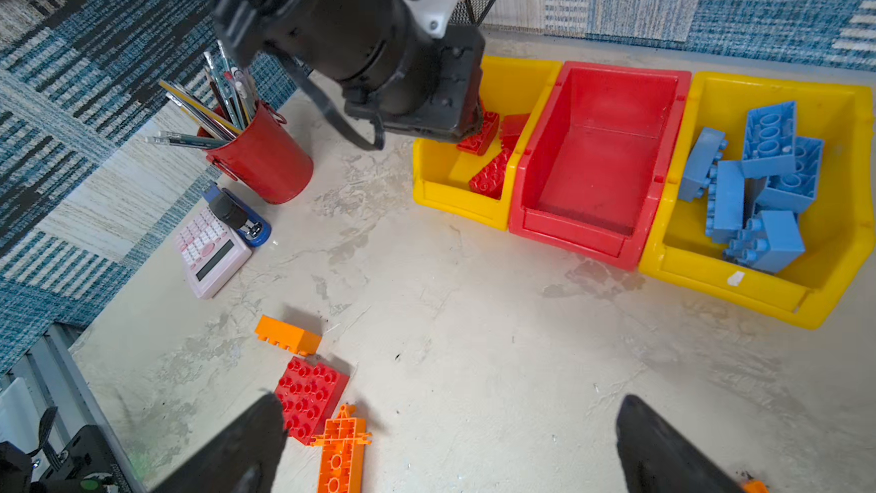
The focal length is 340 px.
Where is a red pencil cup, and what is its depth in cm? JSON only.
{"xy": [262, 160], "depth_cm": 45.2}
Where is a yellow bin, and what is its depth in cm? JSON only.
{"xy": [799, 294], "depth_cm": 24.7}
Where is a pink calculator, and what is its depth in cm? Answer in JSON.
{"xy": [212, 248], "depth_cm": 48.0}
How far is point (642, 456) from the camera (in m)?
0.084
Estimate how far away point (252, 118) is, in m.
0.429
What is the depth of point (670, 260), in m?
0.283
